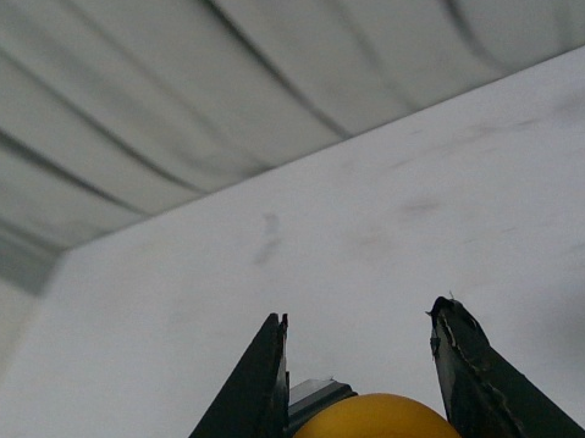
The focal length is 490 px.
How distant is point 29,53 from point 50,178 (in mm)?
230

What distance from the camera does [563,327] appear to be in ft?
0.992

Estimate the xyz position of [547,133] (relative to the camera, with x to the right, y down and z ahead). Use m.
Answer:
(0.210, -0.070, 0.393)

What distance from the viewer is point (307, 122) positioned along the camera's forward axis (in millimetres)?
504

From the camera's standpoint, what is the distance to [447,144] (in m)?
0.463

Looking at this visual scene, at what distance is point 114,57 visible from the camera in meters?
0.463

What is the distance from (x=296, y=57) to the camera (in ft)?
1.416

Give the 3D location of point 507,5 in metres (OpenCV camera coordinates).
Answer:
(0.164, -0.163, 0.363)

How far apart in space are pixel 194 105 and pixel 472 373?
0.469 metres

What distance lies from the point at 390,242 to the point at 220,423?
0.388 metres

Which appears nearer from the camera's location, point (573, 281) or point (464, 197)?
point (573, 281)

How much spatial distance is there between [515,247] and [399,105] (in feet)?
0.604

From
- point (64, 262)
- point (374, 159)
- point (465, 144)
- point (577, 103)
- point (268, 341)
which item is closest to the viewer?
point (268, 341)

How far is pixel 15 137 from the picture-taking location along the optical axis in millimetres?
590

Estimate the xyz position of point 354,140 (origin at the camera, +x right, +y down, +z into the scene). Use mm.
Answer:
(73, -92, 569)

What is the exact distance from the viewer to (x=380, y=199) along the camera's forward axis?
484 mm

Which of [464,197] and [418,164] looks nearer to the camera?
[464,197]

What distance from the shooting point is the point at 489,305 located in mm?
345

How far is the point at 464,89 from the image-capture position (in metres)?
0.441

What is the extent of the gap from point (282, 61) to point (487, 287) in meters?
0.259

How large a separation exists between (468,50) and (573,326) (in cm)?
23.4

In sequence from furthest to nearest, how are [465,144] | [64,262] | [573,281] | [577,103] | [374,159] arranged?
[64,262]
[374,159]
[465,144]
[577,103]
[573,281]

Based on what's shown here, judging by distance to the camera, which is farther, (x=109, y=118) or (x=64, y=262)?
(x=64, y=262)
